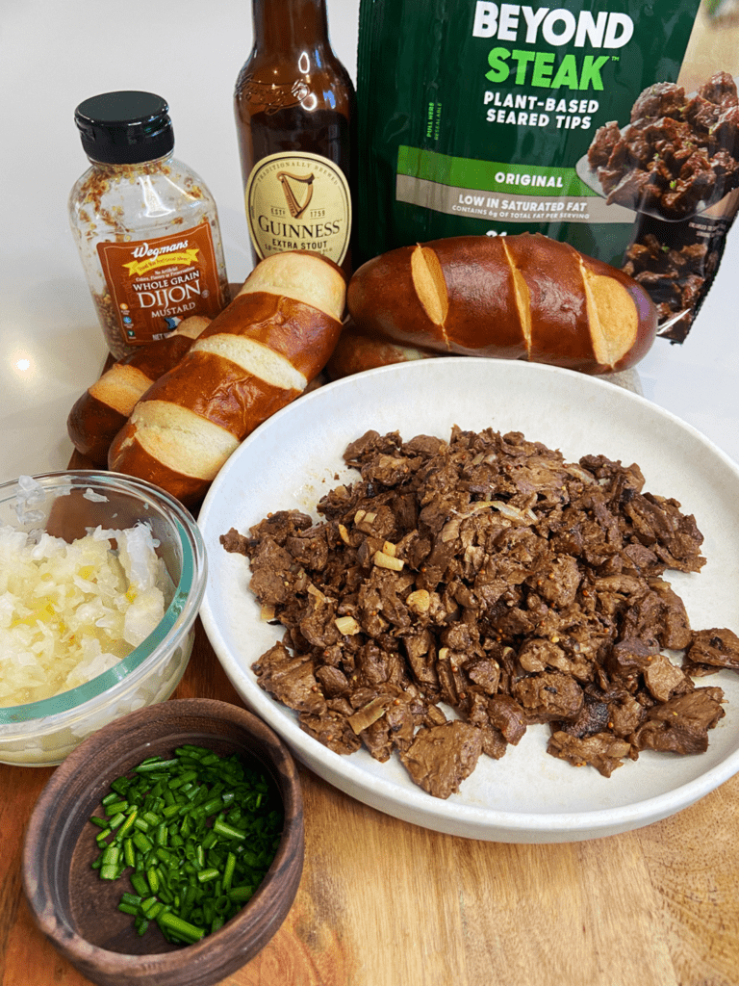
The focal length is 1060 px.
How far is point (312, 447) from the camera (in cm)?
49.3
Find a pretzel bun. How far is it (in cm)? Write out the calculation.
Location: (503, 303)
Edges: (350, 286), (654, 319)
Apparent size = √((654 - 350)² + (319 - 286)²) = 306 px
Physical size ≈ 14.5 cm
Distance = focal length · physical size / apparent size = 1060 · 14.5 / 306 = 50.2 cm
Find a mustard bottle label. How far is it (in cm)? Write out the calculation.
Location: (161, 282)
Edges: (108, 310), (215, 253)
Apparent size = √((215 - 108)² + (310 - 253)²) = 121 px
Physical size ≈ 5.8 cm
Distance = focal length · physical size / apparent size = 1060 · 5.8 / 121 = 50.8 cm
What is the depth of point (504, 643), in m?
0.413
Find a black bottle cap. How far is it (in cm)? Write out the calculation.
Location: (124, 127)
Edges: (75, 122), (171, 130)
Apparent size = √((171 - 75)² + (130 - 122)²) = 96 px
Physical size ≈ 4.3 cm
Distance = focal length · physical size / apparent size = 1060 · 4.3 / 96 = 47.5 cm
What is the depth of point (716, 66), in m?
0.488
